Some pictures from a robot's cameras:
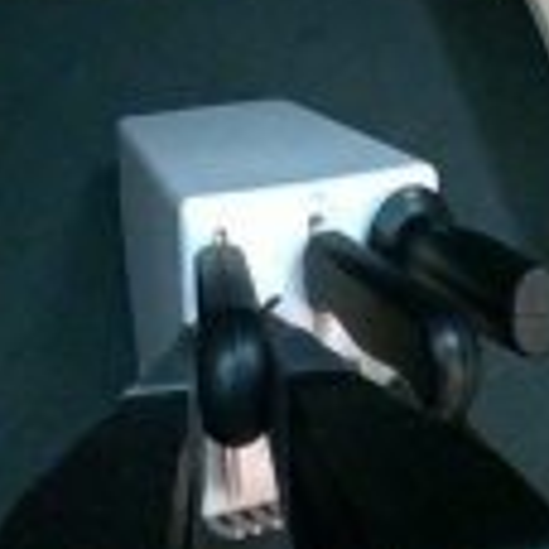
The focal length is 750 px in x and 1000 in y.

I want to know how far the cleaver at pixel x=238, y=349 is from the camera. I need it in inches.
approximately 5.0 inches
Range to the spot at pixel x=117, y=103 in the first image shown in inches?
approximately 12.9 inches
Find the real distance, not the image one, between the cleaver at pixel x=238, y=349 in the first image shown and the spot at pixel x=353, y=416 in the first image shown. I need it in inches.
approximately 1.2 inches
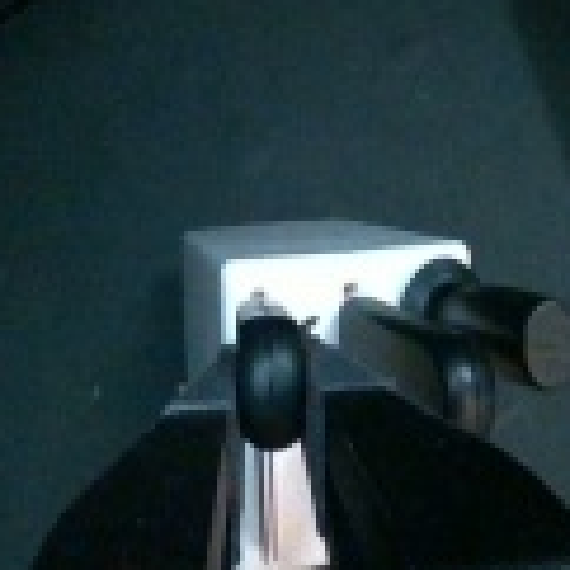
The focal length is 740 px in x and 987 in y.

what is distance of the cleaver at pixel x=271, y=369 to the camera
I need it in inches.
approximately 5.0 inches
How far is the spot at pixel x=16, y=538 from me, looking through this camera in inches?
approximately 12.2 inches
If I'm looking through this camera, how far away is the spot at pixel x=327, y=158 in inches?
approximately 14.1 inches
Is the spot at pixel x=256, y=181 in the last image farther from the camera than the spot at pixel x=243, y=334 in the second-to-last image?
yes
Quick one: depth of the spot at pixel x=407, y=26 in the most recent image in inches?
approximately 14.8 inches
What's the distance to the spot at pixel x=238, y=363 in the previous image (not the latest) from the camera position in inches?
approximately 5.0 inches
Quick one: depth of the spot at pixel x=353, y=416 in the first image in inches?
approximately 4.0 inches
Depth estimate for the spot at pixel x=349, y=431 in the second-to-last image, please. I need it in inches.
approximately 3.9 inches
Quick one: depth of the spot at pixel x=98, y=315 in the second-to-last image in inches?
approximately 12.1 inches
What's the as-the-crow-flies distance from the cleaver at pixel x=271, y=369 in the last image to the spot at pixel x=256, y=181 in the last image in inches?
approximately 9.1 inches
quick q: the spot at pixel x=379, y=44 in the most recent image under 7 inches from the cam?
no
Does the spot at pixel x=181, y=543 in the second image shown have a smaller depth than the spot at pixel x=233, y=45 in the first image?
yes
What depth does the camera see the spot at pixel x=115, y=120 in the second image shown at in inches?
approximately 14.0 inches
